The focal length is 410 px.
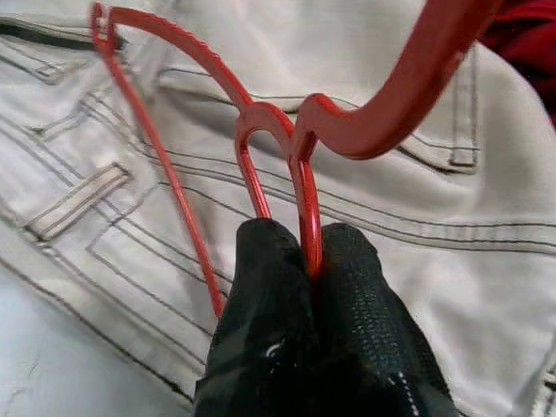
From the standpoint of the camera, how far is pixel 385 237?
154mm

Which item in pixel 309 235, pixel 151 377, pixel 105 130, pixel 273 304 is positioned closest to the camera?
pixel 273 304

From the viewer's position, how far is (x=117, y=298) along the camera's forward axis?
0.128 meters

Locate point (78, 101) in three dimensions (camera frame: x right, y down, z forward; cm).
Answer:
(-8.3, -4.5, 16.8)

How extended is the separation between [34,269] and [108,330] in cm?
3.4

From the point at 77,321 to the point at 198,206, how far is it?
5.5cm

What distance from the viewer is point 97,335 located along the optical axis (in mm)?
124

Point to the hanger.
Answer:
(298, 140)

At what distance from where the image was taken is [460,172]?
0.169 metres

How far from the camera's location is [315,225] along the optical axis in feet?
0.278

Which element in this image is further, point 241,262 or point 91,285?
point 91,285

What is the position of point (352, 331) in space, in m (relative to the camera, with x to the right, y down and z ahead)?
(0.011, 0.018, 0.061)

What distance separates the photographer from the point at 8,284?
0.423 ft

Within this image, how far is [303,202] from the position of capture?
87 mm

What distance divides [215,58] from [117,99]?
0.263 ft

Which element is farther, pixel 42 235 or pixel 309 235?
pixel 42 235

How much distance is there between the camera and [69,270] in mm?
133

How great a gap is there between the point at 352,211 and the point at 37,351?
0.377 ft
